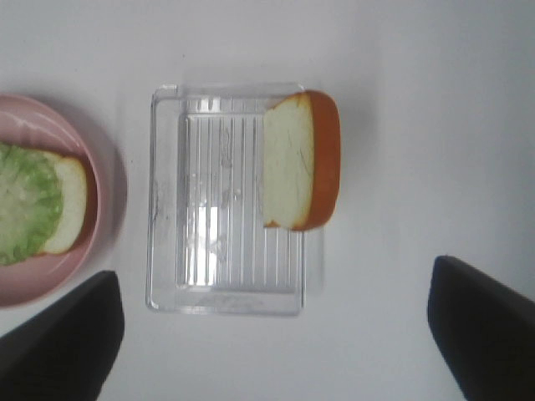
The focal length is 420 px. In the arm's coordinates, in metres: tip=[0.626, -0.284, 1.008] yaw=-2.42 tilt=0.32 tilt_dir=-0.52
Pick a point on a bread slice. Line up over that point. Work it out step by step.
Bread slice: pixel (302, 125)
Going straight down, the gripper lands at: (288, 212)
Gap right in the picture: about 0.009 m
Gap up in the picture: about 0.061 m
Picture right, in the arm's axes = (cos(yaw), sin(yaw)) = (cos(-2.42), sin(-2.42)) = (-0.751, -0.661)
Picture up, in the arm's axes = (-sin(yaw), cos(yaw)) = (0.661, -0.751)
Move = gap right * picture right + gap up * picture up = 0.009 * (-0.751, -0.661) + 0.061 * (0.661, -0.751) = (0.034, -0.052) m
Target = tip + move = (0.626, -0.284) + (0.034, -0.052) = (0.660, -0.336) m
Distance to move = sqrt(0.034^2 + (-0.052)^2) = 0.062 m
Lined up before the move (within 0.02 m)? 0.062 >= 0.02, so no
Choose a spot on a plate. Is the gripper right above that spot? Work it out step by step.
Plate: pixel (30, 124)
Going straight down, the gripper lands at: (288, 212)
Gap right in the picture: about -0.257 m
Gap up in the picture: about 0.071 m
Picture right, in the arm's axes = (cos(yaw), sin(yaw)) = (cos(-2.42), sin(-2.42)) = (-0.751, -0.661)
Picture up, in the arm's axes = (-sin(yaw), cos(yaw)) = (0.661, -0.751)
Move = gap right * picture right + gap up * picture up = -0.257 * (-0.751, -0.661) + 0.071 * (0.661, -0.751) = (0.240, 0.117) m
Target = tip + move = (0.626, -0.284) + (0.240, 0.117) = (0.866, -0.167) m
Distance to move = sqrt(0.240^2 + 0.117^2) = 0.267 m
Lined up (within 0.02 m)? 0.267 >= 0.02, so no
